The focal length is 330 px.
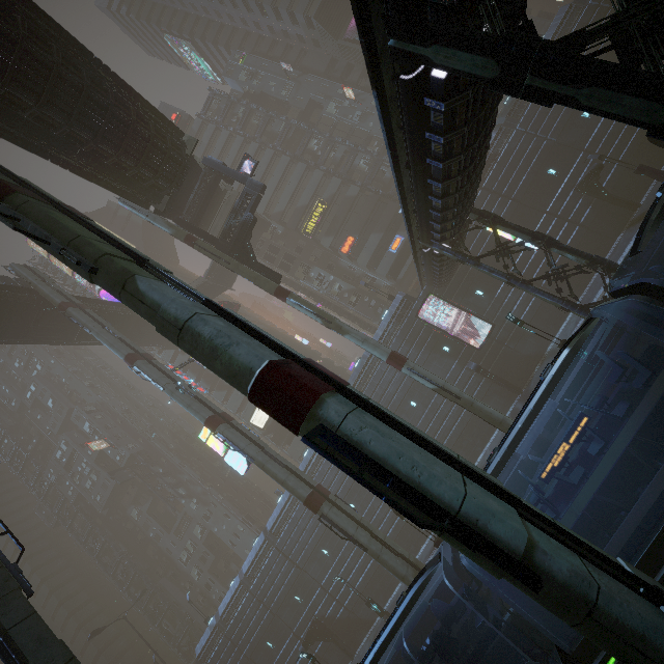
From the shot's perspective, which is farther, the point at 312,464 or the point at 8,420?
the point at 8,420

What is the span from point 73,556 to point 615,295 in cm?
10137

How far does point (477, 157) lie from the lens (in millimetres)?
12094

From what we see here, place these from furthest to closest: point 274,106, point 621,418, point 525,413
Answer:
point 274,106, point 525,413, point 621,418

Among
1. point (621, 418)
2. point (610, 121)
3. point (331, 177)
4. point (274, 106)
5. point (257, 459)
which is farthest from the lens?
point (274, 106)

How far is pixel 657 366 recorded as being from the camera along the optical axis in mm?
8523

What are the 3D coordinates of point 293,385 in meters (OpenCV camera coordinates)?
(-0.64, 0.88, 5.48)

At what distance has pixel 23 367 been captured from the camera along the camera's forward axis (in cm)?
6969

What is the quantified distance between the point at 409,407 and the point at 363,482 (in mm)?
29510

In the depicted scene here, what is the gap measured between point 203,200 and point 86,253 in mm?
25132

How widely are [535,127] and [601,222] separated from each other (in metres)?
10.5

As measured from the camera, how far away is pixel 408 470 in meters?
4.85

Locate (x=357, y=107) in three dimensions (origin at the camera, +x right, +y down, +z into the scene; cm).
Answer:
(375, -3313, 4897)

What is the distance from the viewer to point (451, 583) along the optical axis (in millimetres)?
20594

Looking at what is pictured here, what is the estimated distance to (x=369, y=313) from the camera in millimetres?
45156

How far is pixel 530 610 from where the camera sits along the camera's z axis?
8055mm

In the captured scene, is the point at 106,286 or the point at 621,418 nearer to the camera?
the point at 106,286

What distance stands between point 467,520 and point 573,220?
33395 millimetres

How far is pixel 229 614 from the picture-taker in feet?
122

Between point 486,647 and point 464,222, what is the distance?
17007 millimetres

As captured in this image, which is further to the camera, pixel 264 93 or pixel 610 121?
pixel 264 93

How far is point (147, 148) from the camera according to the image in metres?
19.7

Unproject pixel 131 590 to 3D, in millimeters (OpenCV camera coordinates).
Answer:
(-34089, 43955, 56375)
